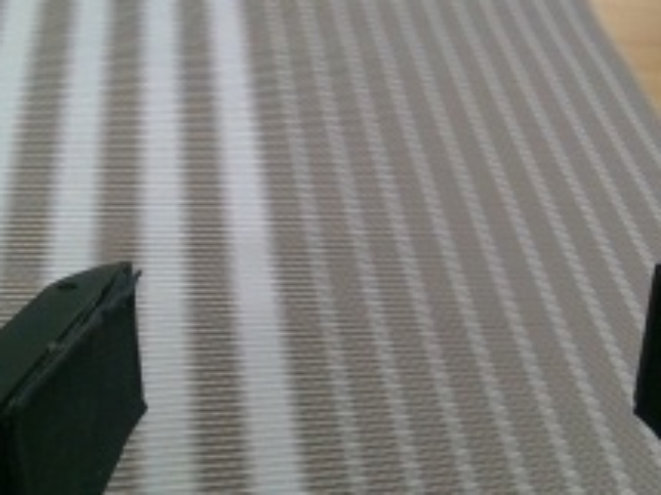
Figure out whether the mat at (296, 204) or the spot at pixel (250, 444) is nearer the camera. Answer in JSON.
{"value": "spot at pixel (250, 444)"}
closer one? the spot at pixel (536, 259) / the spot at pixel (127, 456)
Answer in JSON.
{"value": "spot at pixel (127, 456)"}
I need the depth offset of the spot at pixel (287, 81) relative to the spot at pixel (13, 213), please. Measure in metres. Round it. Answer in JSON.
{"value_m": 0.05}
